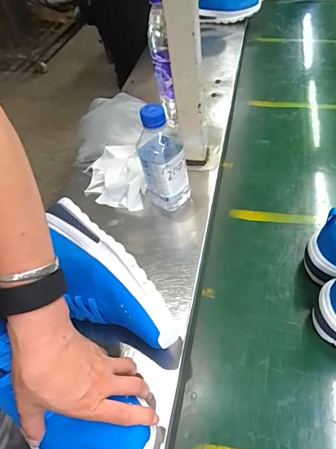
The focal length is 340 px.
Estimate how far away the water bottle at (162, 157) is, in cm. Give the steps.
Edges: (148, 103), (175, 210)
Real size ≈ 16.3 cm
Apparent size = √((175 − 148)² + (210 − 103)²) = 110 px
Distance = focal length × real size ÷ apparent size = 340 × 16.3 ÷ 110 = 50.4 cm
